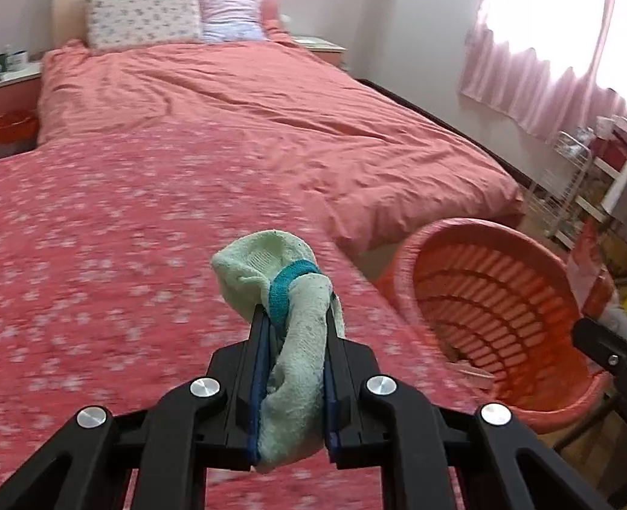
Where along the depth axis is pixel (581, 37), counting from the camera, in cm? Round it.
Roughly 151cm from the viewpoint.
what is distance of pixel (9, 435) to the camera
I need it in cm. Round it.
15cm from the camera.
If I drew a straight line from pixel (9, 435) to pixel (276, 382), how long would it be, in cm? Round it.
I get 20cm.
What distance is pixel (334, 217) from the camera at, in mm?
Looks like 803mm.
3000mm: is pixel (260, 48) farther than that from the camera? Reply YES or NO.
NO.
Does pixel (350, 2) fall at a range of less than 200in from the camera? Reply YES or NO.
YES.
